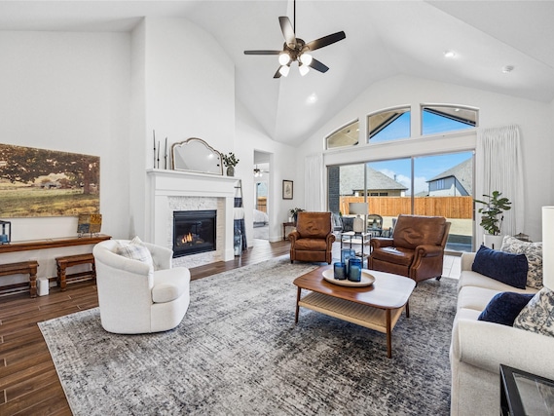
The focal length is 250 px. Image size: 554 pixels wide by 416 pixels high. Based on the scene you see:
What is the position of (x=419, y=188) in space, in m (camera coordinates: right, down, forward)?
(3.49, -0.48, 6.48)

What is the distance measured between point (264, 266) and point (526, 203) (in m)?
5.11

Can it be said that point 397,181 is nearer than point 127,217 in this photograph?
No

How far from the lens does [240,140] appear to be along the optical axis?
21.2 ft

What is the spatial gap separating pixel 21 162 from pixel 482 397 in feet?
16.1

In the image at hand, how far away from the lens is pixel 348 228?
22.1 ft

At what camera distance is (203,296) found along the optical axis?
3095 millimetres

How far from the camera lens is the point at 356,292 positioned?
2.25m

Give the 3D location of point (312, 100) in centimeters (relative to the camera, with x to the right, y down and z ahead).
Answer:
(87, -273, 652)

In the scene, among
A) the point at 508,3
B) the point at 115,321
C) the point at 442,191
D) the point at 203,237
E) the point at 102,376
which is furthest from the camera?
the point at 442,191

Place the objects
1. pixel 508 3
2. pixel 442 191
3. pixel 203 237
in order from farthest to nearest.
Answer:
pixel 442 191, pixel 203 237, pixel 508 3

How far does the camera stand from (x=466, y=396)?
1.27 meters

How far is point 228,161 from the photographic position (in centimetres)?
510

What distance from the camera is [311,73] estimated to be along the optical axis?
5.67m

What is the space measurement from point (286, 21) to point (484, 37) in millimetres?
2873

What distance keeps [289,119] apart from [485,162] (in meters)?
4.42

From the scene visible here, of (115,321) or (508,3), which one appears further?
(508,3)

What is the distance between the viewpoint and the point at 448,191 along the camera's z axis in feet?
20.0

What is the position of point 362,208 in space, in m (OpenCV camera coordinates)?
(1.70, 0.02, 5.20)

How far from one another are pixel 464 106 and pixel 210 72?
546 cm

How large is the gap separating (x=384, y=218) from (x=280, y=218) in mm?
2905

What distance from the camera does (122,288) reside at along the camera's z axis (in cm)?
214
